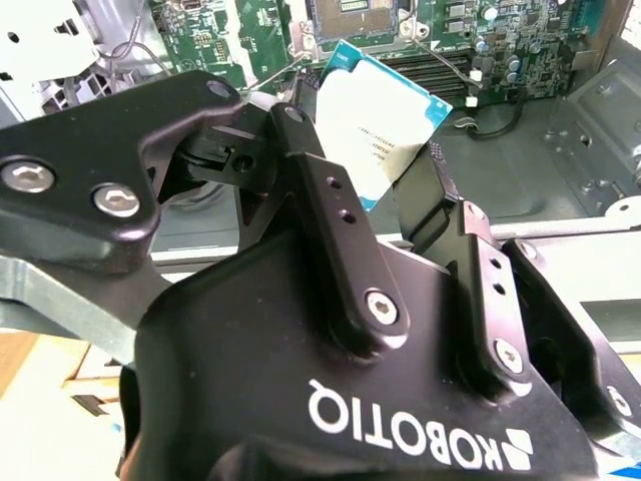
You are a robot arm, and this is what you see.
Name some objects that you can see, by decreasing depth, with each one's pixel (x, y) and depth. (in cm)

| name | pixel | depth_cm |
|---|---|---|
| black cable | [473, 131] | 30.4 |
| black cable | [136, 27] | 30.0 |
| green circuit board | [515, 44] | 28.5 |

